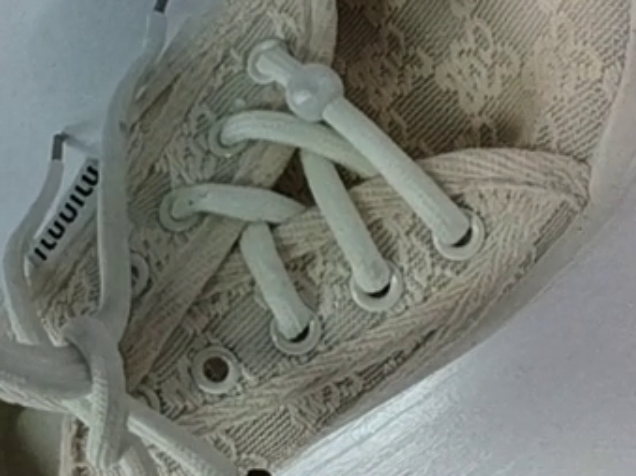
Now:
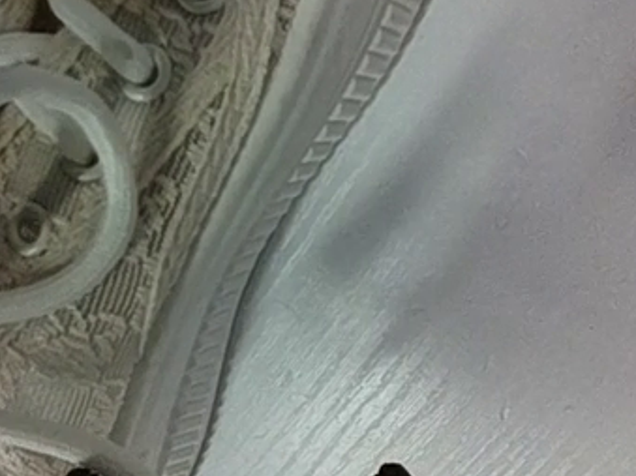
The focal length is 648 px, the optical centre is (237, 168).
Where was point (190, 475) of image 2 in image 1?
out of view
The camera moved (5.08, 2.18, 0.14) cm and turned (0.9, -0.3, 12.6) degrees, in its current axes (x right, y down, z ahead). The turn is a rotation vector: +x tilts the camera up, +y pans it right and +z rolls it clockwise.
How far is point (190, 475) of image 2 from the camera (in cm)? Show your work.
Same point in image 1: out of view, so can't triangulate
Estimated depth ≈ 16.7 cm
